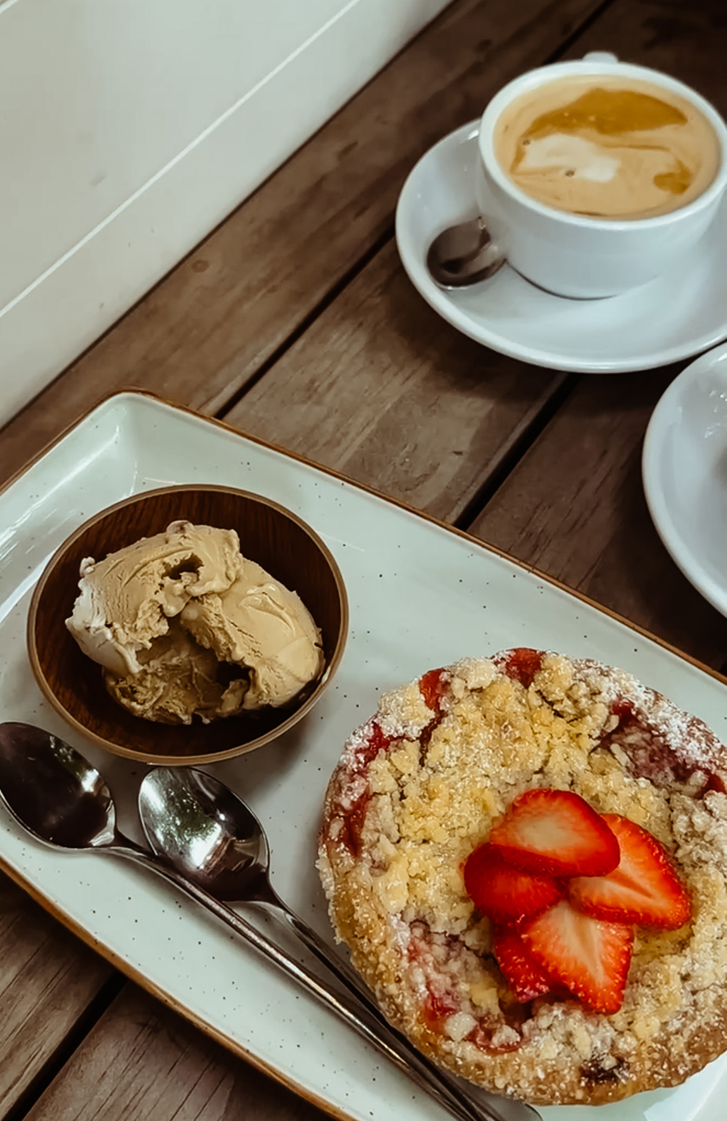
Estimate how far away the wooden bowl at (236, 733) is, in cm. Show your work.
Edges: (26, 630), (347, 630)
Physical size ≈ 10.1 cm
Size in pixels = 347 - 26 = 321 px
Focal length ≈ 1800 px
Depth = focal length × physical size / size in pixels = 1800 × 10.1 / 321 = 56.6 cm
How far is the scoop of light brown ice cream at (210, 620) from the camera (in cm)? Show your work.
Edges: (67, 628), (319, 629)
Physical size ≈ 7.7 cm
Size in pixels = √((319 - 67)² + (629 - 628)²) = 252 px
Depth = focal length × physical size / size in pixels = 1800 × 7.7 / 252 = 55.0 cm
